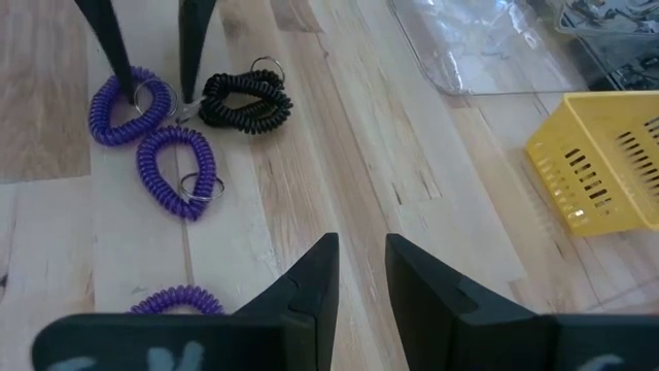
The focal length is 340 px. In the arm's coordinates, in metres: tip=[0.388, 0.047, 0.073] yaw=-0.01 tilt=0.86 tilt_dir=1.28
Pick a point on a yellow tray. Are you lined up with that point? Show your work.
Yellow tray: at (593, 144)
Going straight down, the gripper lands at: (301, 288)
Offset right in the picture ~ 0.198 m
Offset up in the picture ~ 0.101 m
Picture right, in the arm's axes = (cos(yaw), sin(yaw)) = (cos(-0.01), sin(-0.01)) = (1.000, -0.010)
Picture up, in the arm's axes = (-sin(yaw), cos(yaw)) = (0.010, 1.000)
Move = offset right * picture right + offset up * picture up = 0.198 * (1.000, -0.010) + 0.101 * (0.010, 1.000) = (0.199, 0.099) m
Goal = tip + move = (0.388, 0.047) + (0.199, 0.099) = (0.587, 0.146) m
Distance to move = sqrt(0.199**2 + 0.099**2) = 0.222 m
Lined up (within 0.02 m)? 0.222 >= 0.02, so no
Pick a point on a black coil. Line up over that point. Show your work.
Black coil: at (257, 117)
Going straight down, the gripper lands at: (301, 288)
Offset right in the picture ~ -0.035 m
Offset up in the picture ~ 0.104 m
Picture right, in the arm's axes = (cos(yaw), sin(yaw)) = (cos(-0.01), sin(-0.01)) = (1.000, -0.010)
Picture up, in the arm's axes = (-sin(yaw), cos(yaw)) = (0.010, 1.000)
Move = offset right * picture right + offset up * picture up = -0.035 * (1.000, -0.010) + 0.104 * (0.010, 1.000) = (-0.034, 0.104) m
Goal = tip + move = (0.388, 0.047) + (-0.034, 0.104) = (0.354, 0.151) m
Distance to move = sqrt((-0.034)**2 + 0.104**2) = 0.109 m
Lined up before the move (within 0.02 m)? 0.109 >= 0.02, so no
